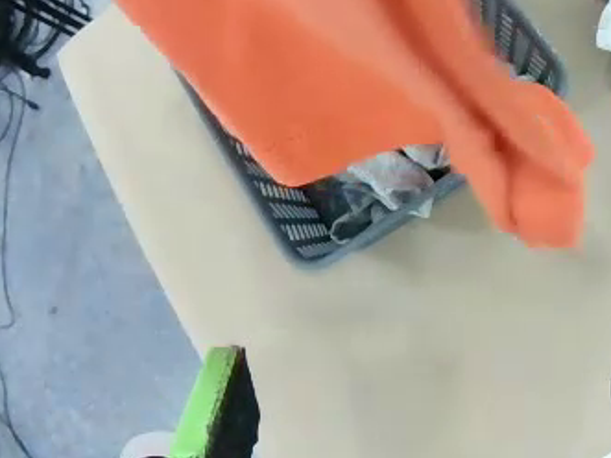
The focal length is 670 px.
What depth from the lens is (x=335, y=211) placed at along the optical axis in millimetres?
557

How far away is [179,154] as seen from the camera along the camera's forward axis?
1.992 feet

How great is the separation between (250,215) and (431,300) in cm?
17.2

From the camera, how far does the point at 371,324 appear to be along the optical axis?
0.553 m

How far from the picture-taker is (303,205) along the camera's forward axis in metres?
0.537

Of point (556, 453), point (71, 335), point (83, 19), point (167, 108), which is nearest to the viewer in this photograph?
point (556, 453)

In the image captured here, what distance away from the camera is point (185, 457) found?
0.110m

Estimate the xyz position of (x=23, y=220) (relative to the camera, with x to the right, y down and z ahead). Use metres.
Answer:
(-0.764, -0.005, 1.701)

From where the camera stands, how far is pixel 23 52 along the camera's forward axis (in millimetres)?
1603

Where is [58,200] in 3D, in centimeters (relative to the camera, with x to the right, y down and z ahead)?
(-64.8, -6.1, 166.8)

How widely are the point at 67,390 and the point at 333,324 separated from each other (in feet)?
4.275

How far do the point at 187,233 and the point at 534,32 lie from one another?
0.350 meters

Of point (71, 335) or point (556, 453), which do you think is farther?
point (71, 335)

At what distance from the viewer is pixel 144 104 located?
0.620m

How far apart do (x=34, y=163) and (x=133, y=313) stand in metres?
0.495

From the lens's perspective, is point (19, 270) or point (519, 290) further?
point (19, 270)

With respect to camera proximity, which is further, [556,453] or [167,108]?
[167,108]

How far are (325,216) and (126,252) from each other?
1.139 m

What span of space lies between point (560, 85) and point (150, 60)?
38.7cm

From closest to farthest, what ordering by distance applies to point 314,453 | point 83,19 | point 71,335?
1. point 314,453
2. point 83,19
3. point 71,335

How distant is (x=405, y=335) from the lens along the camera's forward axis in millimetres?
545

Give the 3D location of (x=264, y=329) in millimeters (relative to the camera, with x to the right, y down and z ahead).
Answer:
(-36, 88, 579)

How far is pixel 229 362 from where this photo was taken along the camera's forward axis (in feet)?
0.438
